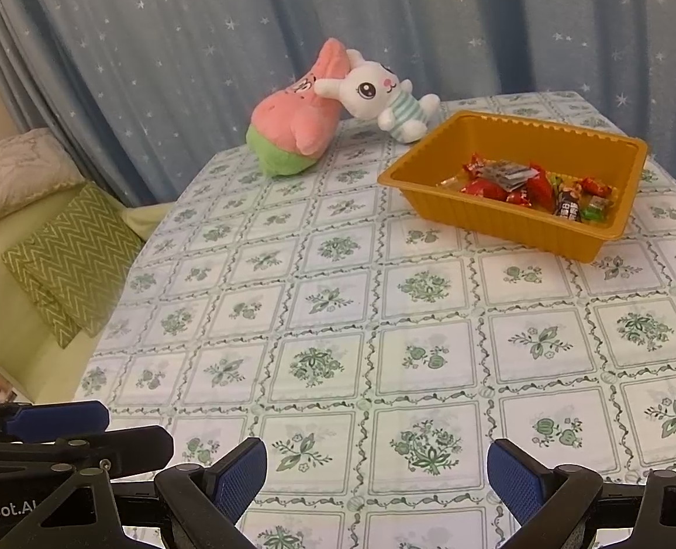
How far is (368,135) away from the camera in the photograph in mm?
773

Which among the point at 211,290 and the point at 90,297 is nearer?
the point at 211,290

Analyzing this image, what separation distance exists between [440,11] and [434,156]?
418mm

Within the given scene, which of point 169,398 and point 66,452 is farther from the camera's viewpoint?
point 169,398

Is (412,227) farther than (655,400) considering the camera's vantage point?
Yes

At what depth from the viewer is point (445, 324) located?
385mm

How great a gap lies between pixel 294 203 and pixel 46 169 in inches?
43.65

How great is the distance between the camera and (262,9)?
0.91 metres

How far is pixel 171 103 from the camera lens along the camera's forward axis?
3.827 ft

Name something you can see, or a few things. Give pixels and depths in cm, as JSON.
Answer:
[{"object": "orange tray", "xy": [500, 224], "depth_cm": 43.0}, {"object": "snacks", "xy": [531, 185], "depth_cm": 46.0}]

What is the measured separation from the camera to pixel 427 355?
0.37 m

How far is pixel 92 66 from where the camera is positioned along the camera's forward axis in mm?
1146

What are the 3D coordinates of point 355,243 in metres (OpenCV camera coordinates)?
(0.020, -0.037, 0.520)

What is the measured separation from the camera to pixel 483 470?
27.2cm

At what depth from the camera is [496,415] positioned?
11.85 inches

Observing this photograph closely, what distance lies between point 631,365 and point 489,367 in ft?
0.40

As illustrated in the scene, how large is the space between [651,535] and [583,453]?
0.25 meters

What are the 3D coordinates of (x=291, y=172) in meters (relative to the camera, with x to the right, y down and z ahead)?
(-0.076, -0.165, 0.696)
